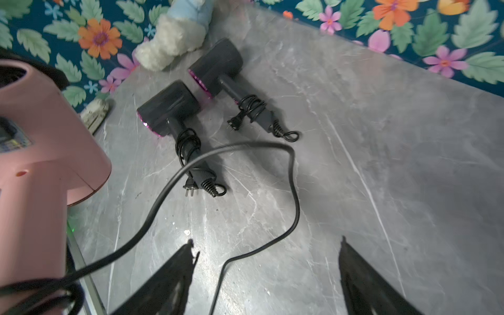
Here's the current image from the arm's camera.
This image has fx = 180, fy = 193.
In the left-right direction, the pink hair dryer @ 55,164 is displaced from the claw by 19.0cm to the left.
In the gripper frame, the vertical correction needed to align with the pink hair dryer @ 55,164 is 0.6cm up.
From the viewpoint of this photo, the pink hair dryer @ 55,164 is 16.3cm away.
